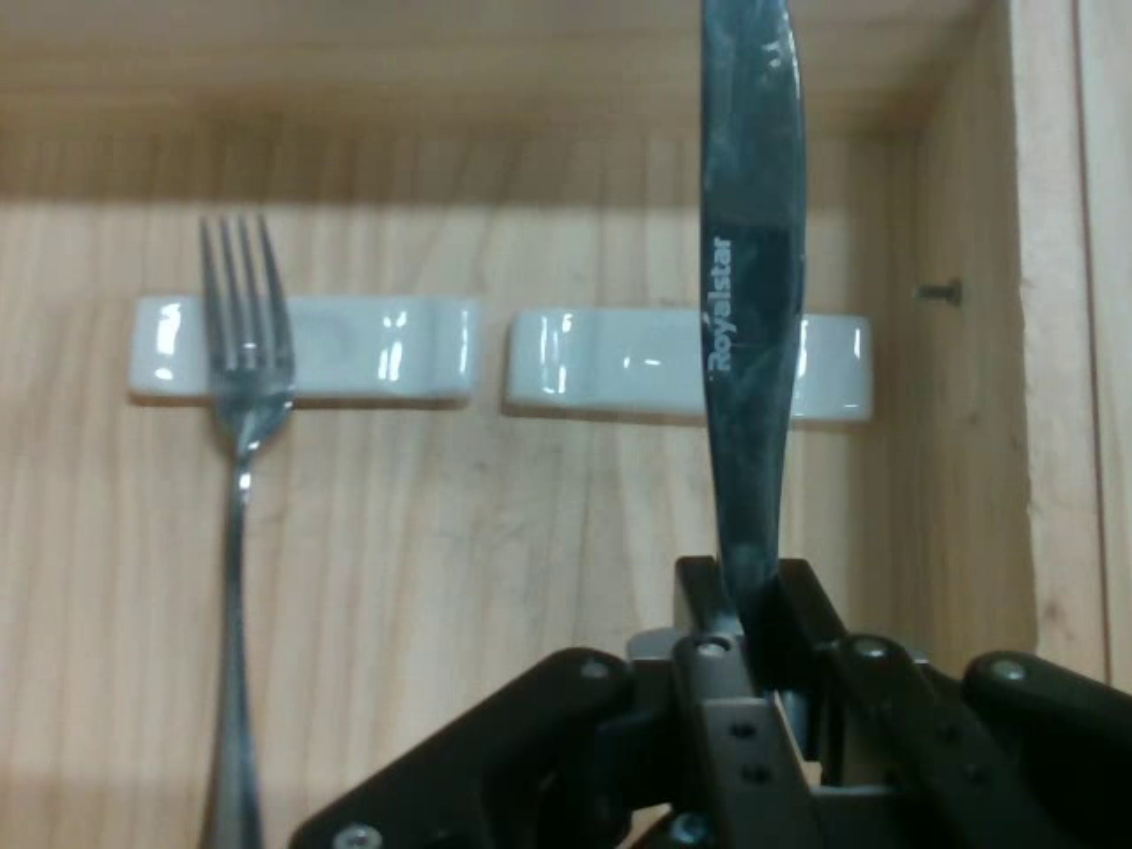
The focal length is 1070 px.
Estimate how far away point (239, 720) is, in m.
0.320
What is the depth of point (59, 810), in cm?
32.1
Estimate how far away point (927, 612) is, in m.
0.301
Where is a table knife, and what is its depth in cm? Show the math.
Position in the image: (750, 354)
Opposite edges: (701, 313), (802, 313)
Apparent span = 802 - 701 = 101 px
Physical span ≈ 1.6 cm
Distance = focal length × physical span / apparent span = 1070 × 1.6 / 101 = 17.0 cm
